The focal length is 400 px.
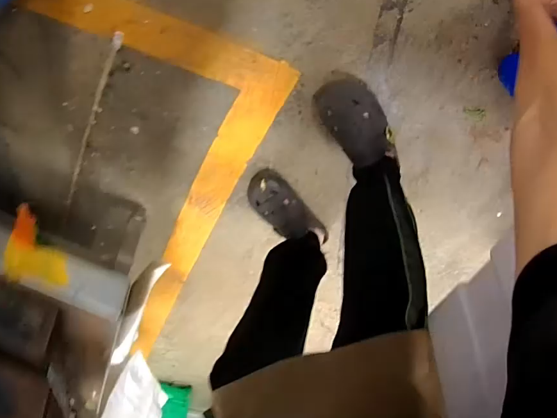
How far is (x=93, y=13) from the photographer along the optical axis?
536 millimetres

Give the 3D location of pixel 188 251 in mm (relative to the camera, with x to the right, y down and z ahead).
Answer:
(-234, 113, 1010)

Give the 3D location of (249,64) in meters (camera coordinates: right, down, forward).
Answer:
(-0.051, -0.236, 0.617)

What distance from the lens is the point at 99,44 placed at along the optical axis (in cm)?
57.7

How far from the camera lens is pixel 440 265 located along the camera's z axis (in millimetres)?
1061

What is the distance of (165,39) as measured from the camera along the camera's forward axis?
583 mm

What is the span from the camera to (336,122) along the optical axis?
0.667 meters

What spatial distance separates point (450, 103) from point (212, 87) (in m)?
0.439

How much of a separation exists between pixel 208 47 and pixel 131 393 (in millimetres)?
709

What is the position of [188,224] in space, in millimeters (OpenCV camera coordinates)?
(-214, 40, 924)

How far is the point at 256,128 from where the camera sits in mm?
716

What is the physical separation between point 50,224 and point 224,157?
22.50 inches

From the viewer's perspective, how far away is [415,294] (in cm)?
48.0

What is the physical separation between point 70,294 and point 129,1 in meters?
0.493

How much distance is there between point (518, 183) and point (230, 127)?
0.555 m

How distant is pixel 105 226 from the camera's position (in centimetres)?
93.7

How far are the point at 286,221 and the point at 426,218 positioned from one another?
0.350m

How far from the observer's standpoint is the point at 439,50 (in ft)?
1.944
